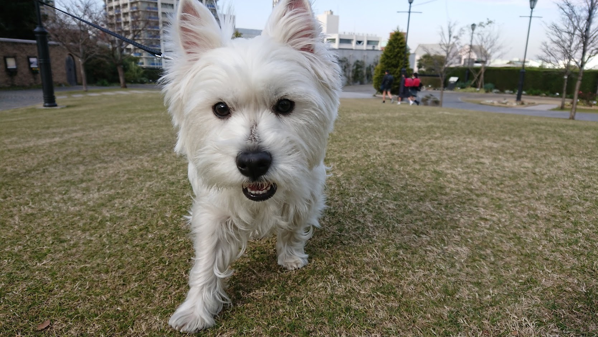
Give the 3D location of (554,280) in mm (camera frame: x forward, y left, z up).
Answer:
(2162, -1565, -683)

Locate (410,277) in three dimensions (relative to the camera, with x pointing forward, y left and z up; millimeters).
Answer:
(2248, -712, -692)

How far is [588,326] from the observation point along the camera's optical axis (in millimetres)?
1762

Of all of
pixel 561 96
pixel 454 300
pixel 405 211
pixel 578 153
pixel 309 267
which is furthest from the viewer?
pixel 561 96

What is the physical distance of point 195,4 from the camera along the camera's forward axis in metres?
2.05

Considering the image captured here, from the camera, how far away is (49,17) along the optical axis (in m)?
28.7

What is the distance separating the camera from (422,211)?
323cm

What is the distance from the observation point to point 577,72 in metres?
23.7

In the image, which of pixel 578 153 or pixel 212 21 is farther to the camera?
pixel 578 153

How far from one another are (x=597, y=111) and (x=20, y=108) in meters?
28.7

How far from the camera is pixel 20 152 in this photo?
18.1 ft

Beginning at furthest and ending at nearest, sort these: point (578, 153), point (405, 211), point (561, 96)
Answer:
point (561, 96)
point (578, 153)
point (405, 211)

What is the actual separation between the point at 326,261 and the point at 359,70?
51.3 metres

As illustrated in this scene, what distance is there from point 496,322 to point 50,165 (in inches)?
209

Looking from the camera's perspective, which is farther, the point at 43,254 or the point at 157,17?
the point at 157,17

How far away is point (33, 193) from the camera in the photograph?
12.1ft

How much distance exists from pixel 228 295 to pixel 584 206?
330 cm

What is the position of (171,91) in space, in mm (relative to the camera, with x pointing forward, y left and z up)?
(2178, 785, 473)

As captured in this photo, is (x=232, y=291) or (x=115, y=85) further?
(x=115, y=85)

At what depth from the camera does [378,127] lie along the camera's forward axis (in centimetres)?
760

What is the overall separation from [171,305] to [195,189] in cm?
72

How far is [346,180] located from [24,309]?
2982 millimetres

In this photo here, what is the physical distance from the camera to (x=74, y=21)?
27.9 metres
